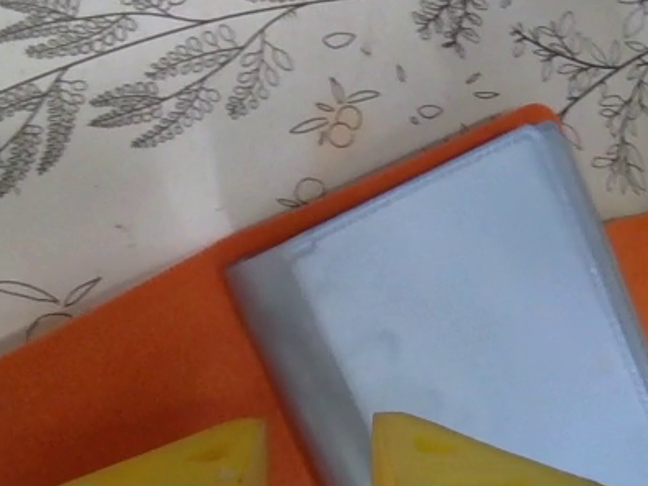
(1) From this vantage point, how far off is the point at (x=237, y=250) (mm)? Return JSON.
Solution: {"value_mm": 117}
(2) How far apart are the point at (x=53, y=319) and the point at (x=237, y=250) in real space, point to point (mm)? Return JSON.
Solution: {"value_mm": 33}
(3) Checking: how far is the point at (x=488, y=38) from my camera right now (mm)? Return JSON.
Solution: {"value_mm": 135}
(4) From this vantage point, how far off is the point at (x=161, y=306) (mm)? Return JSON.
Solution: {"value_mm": 110}
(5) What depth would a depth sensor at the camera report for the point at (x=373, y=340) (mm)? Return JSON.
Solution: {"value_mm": 111}
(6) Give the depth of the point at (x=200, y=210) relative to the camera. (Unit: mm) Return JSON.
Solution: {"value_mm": 116}
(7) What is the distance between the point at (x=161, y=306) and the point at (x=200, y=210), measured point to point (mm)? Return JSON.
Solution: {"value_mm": 18}
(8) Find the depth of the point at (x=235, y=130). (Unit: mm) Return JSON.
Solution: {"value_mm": 118}
